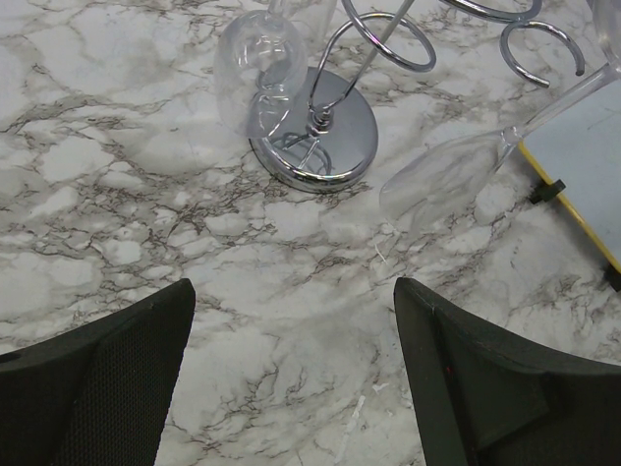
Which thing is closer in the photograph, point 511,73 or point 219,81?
point 219,81

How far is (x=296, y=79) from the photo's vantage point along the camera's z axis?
0.297 meters

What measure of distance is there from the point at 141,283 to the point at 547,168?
486 mm

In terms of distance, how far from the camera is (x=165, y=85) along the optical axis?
15.40 inches

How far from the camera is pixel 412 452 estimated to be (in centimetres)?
36.1

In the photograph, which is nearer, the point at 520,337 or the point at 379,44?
the point at 520,337

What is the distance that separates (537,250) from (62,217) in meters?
0.524

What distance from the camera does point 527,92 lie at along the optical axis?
562 mm

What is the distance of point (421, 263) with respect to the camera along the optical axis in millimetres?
422

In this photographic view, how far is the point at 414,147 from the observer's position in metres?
0.466

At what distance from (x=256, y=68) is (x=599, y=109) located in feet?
1.441

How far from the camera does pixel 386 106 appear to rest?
47.2cm

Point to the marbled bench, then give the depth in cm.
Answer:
(112, 196), 34.5 cm

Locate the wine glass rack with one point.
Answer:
(333, 145)

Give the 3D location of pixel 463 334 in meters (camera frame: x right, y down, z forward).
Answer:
(0.035, 0.023, 0.087)

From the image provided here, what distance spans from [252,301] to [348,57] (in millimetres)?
319

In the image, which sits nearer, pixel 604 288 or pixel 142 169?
pixel 142 169

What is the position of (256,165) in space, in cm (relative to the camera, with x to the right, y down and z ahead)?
(-5.5, -6.9, 39.6)

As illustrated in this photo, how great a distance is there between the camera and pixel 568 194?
0.481m
